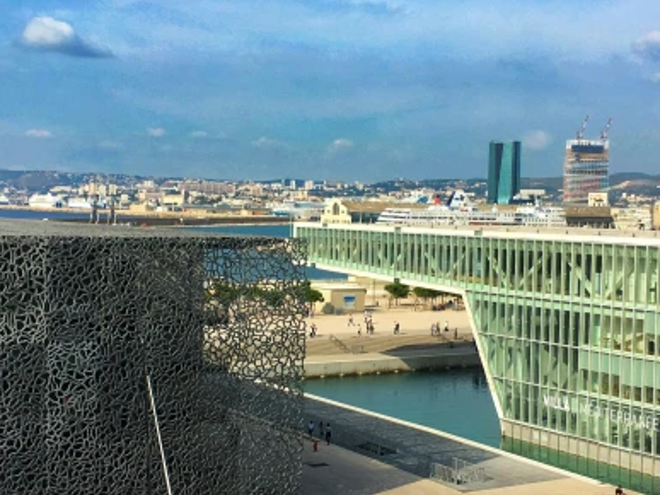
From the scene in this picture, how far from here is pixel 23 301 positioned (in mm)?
33765

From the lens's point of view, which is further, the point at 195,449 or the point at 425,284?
the point at 425,284

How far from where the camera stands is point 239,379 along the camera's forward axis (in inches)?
1503

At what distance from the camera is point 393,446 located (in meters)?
50.1

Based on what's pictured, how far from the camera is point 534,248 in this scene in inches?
2123

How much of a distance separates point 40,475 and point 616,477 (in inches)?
990

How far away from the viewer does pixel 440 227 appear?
63651mm

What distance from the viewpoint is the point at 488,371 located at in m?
56.5

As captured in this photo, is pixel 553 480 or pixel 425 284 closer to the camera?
pixel 553 480

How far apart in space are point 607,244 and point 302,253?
51.9ft

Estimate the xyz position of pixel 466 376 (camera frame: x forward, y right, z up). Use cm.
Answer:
(7903, 938, -886)

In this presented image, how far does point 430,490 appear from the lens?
42.8 metres

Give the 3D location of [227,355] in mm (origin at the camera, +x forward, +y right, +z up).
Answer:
(38116, -3391, -3591)

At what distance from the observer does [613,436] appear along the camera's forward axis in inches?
1969

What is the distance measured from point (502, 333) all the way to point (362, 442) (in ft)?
31.6

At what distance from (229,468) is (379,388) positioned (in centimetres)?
3595

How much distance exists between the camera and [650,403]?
47.9m

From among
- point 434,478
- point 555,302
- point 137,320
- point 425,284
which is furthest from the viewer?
point 425,284

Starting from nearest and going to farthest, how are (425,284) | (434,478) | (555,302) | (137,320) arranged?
(137,320)
(434,478)
(555,302)
(425,284)

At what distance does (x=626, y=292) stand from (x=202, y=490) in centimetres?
2145

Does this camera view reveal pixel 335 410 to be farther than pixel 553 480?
Yes

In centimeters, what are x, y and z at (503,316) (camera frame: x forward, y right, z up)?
(5577, 841, -335)

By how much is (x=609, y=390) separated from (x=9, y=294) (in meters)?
27.5
